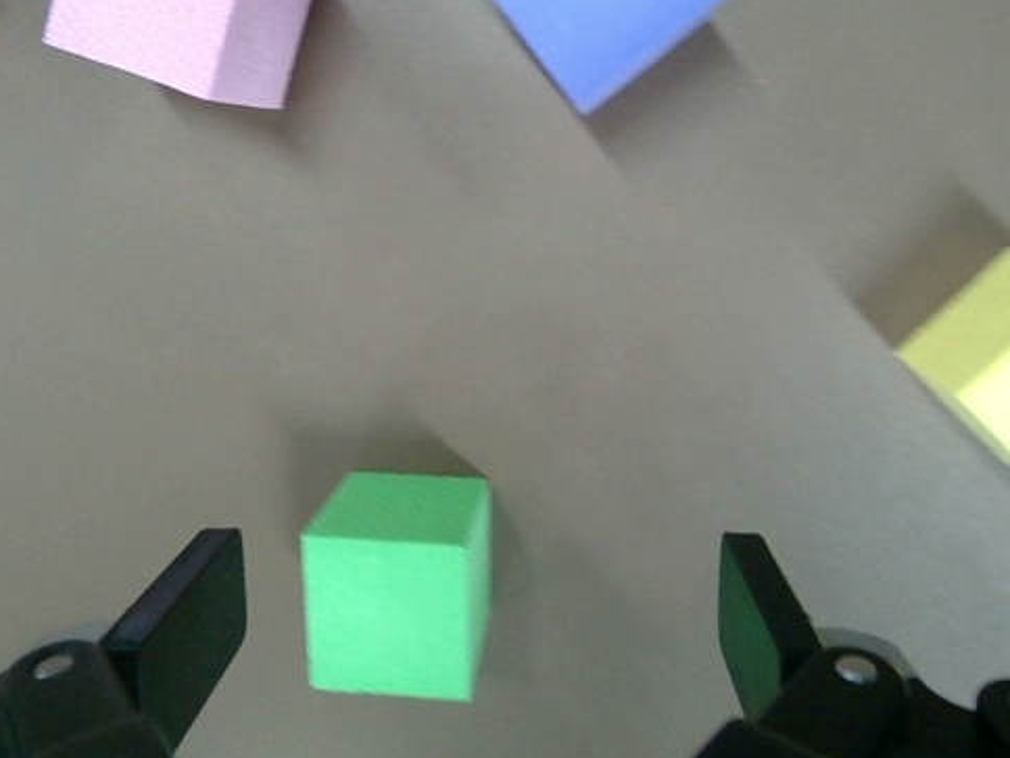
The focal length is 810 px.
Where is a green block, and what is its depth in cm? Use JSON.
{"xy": [397, 585], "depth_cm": 29.0}
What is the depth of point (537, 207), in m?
0.325
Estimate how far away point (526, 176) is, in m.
0.323
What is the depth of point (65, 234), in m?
0.344
